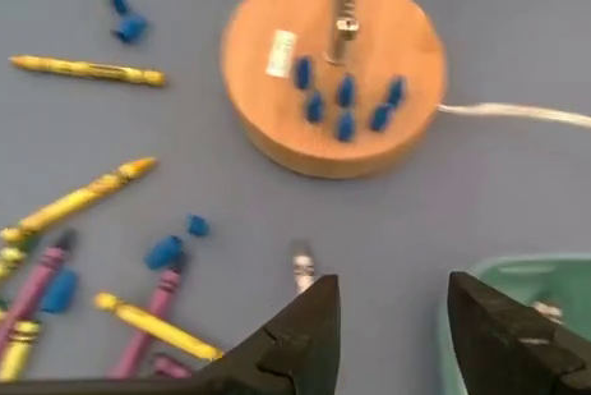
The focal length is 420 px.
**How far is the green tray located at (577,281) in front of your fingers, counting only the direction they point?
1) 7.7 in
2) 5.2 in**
2

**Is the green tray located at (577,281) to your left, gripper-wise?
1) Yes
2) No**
2

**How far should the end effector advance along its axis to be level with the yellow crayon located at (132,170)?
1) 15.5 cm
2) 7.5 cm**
1

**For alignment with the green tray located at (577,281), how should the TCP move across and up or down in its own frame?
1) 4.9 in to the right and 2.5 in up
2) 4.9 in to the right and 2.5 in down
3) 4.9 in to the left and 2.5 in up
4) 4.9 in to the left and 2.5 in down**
2

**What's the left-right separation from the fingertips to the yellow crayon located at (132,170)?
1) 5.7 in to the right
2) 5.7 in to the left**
2

